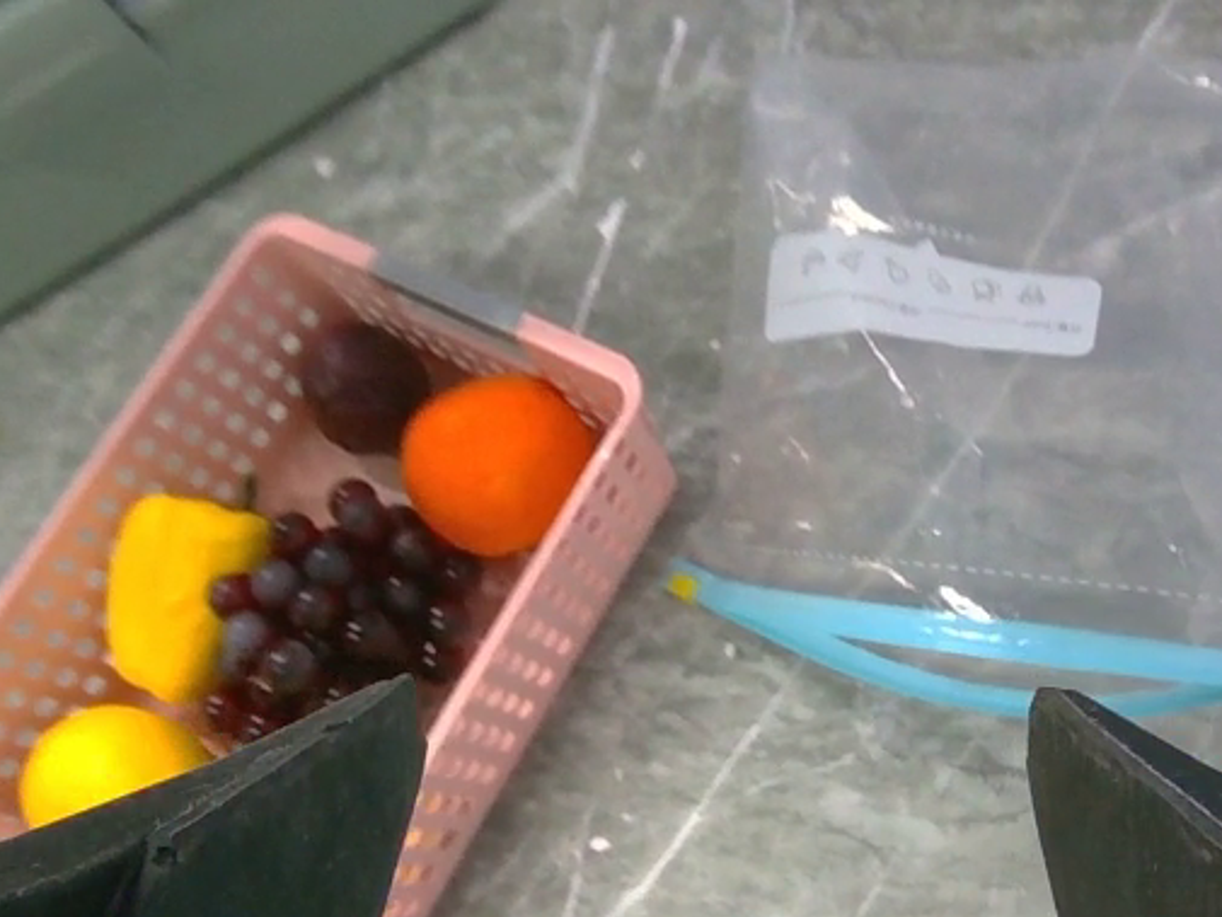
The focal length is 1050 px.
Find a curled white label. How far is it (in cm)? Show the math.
Pixel: (877, 284)
Opposite edges: (767, 285), (1100, 299)
Apparent size = √((1100 − 767)² + (299 − 285)²) = 333 px
Actual size ≈ 12.0 cm
Distance from the camera = focal length × actual size ÷ apparent size = 1050 × 12.0 ÷ 333 = 37.8 cm
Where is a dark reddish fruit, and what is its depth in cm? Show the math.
Pixel: (364, 368)
Opposite edges: (330, 438), (389, 335)
Apparent size = √((389 − 330)² + (438 − 335)²) = 119 px
Actual size ≈ 5.3 cm
Distance from the camera = focal length × actual size ÷ apparent size = 1050 × 5.3 ÷ 119 = 46.8 cm
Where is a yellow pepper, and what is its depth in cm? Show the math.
Pixel: (192, 543)
Opposite edges: (135, 684), (207, 502)
Apparent size = √((207 − 135)² + (684 − 502)²) = 196 px
Actual size ≈ 8.3 cm
Distance from the camera = focal length × actual size ÷ apparent size = 1050 × 8.3 ÷ 196 = 44.5 cm
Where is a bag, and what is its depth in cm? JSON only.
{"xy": [983, 531], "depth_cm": 43.3}
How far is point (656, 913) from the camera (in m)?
0.415
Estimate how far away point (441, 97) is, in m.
0.566
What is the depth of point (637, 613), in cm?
45.4
